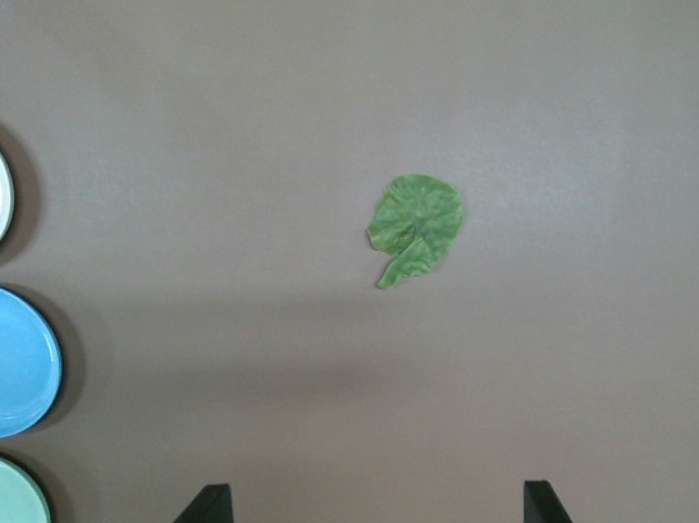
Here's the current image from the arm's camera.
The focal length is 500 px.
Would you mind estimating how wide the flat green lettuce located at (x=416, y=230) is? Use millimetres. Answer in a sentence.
Edge to edge, the flat green lettuce located at (x=416, y=230) spans 99 millimetres.
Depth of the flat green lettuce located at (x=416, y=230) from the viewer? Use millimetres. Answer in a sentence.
From the lens, the flat green lettuce located at (x=416, y=230) is about 601 millimetres away.
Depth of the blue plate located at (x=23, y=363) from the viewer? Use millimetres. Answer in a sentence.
Looking through the camera, the blue plate located at (x=23, y=363) is about 627 millimetres away.
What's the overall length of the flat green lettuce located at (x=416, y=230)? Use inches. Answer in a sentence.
The longest measurement of the flat green lettuce located at (x=416, y=230) is around 5.8 inches.
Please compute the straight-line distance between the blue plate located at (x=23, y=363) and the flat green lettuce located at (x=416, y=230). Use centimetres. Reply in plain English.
Straight-line distance, the blue plate located at (x=23, y=363) to the flat green lettuce located at (x=416, y=230): 52.9 centimetres.
